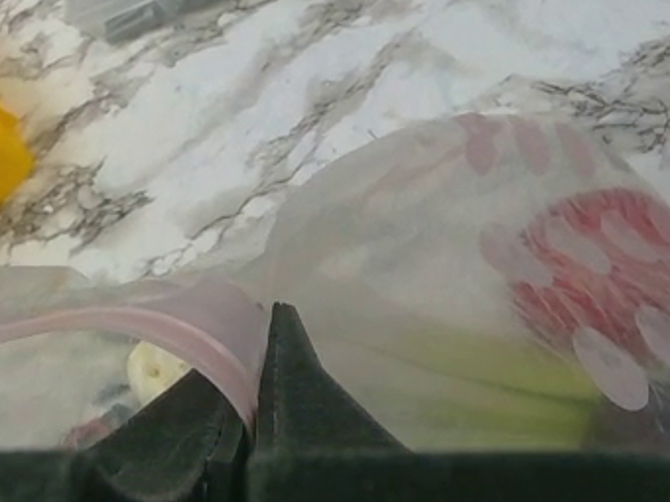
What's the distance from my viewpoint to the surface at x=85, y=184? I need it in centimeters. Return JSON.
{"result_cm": 54.5}
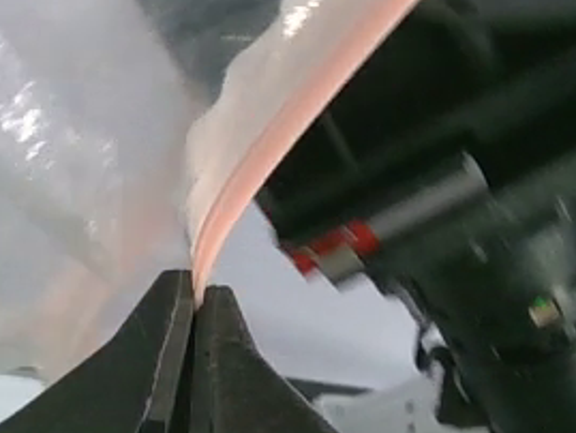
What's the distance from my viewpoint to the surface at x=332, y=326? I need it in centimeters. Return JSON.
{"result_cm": 60.4}
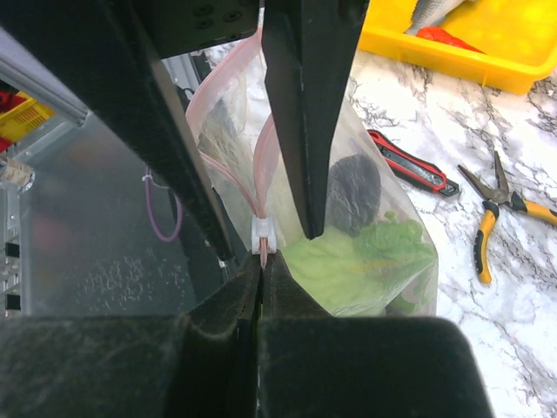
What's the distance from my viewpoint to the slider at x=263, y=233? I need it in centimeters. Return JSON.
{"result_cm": 13.2}
